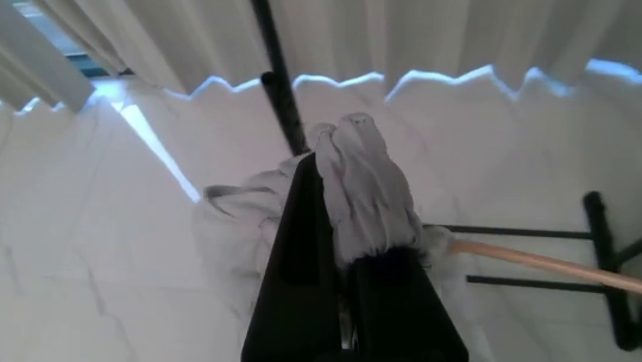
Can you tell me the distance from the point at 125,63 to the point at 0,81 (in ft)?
1.811

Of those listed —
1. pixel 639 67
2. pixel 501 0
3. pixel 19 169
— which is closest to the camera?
pixel 501 0

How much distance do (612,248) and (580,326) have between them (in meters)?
0.229

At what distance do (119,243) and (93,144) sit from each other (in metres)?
0.486

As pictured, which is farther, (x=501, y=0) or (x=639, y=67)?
(x=639, y=67)

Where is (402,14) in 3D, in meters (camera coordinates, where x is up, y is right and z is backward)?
(0.513, 0.251, -1.198)

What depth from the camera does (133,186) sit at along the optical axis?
55.79 inches

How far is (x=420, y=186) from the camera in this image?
4.141ft

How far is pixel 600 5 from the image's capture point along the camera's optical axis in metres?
1.082

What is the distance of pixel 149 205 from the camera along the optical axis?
1.371m

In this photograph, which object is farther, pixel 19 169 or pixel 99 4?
pixel 19 169

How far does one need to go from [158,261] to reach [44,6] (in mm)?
974

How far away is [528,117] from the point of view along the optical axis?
1321 millimetres

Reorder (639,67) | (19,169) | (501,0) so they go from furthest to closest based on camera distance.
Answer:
1. (19,169)
2. (639,67)
3. (501,0)

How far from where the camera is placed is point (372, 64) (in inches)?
55.72

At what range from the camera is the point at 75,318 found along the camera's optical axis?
1210 millimetres

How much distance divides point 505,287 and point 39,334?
1437 mm

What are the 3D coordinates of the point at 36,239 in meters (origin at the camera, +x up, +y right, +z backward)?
(-0.220, -1.058, -1.364)

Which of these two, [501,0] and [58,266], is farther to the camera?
[58,266]

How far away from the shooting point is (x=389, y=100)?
1.433 metres

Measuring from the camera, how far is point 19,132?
161.3cm

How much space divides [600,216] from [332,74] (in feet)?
3.127

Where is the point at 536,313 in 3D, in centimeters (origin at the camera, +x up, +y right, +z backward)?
(-34.8, 56.5, -104.9)
